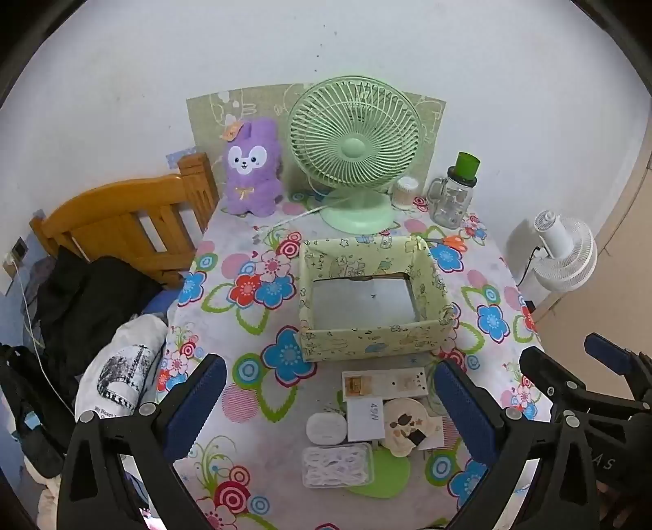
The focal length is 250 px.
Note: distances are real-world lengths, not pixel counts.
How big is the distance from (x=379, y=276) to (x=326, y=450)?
299mm

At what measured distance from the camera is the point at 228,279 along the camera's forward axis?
1.448 ft

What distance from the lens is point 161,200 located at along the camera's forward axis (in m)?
0.545

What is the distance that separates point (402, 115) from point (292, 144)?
18.2 centimetres

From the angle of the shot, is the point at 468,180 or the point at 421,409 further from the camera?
the point at 468,180

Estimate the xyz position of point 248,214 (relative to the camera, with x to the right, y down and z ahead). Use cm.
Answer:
(-19.2, -16.9, 56.2)

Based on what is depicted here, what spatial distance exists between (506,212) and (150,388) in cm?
117.4

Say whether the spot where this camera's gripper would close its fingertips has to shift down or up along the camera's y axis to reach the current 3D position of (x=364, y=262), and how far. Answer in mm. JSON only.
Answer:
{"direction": "up", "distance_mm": 71}

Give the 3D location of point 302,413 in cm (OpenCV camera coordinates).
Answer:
(-3.6, 17.5, 30.8)

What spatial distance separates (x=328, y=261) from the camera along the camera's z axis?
39.0cm

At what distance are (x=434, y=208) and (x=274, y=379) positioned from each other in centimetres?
51.1

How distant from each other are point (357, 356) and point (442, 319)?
4.96 inches

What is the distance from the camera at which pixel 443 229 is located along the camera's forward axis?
1.813ft

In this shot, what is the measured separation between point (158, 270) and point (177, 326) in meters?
0.548

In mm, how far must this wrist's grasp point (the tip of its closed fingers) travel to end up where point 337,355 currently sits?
208

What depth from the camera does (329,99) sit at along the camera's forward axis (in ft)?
0.927

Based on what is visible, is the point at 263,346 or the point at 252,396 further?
the point at 263,346

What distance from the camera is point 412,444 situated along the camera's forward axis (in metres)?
0.257

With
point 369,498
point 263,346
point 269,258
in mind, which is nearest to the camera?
point 369,498

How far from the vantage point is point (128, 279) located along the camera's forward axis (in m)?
0.681

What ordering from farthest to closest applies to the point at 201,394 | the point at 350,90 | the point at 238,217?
the point at 238,217 > the point at 350,90 > the point at 201,394

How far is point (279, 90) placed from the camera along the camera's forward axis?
40.9 cm

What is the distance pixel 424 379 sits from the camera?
32.1cm

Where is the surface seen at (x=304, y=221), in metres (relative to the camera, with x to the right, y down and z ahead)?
(-0.054, -0.140, 0.546)

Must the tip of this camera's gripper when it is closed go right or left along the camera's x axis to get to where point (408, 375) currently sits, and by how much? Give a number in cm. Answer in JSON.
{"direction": "right", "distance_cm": 11.3}

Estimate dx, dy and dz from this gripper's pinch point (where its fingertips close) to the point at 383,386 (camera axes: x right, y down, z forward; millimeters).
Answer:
(75, 104, 185)

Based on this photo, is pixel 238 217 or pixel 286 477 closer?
pixel 286 477
